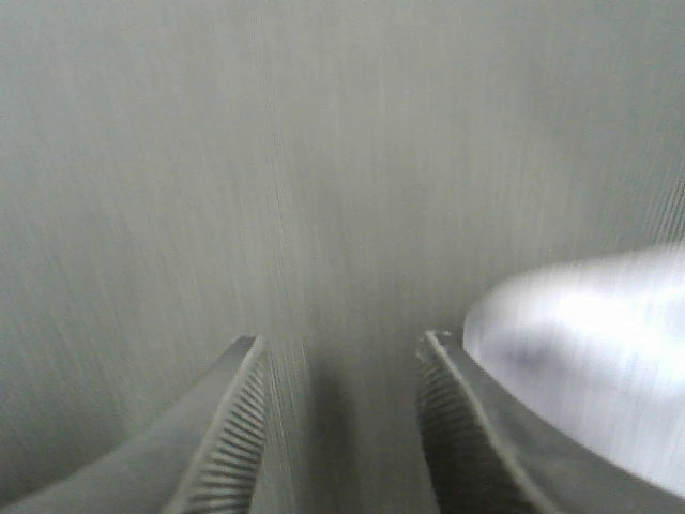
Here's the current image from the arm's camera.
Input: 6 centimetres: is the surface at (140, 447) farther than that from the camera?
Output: yes
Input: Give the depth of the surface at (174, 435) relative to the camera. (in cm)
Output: 7.8 centimetres
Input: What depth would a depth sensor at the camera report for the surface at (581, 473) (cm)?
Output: 6.8 centimetres
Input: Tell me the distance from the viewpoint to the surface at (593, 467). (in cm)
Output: 7.0 centimetres
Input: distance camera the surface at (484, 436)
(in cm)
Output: 7.9 centimetres
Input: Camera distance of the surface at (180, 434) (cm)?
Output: 7.8 centimetres
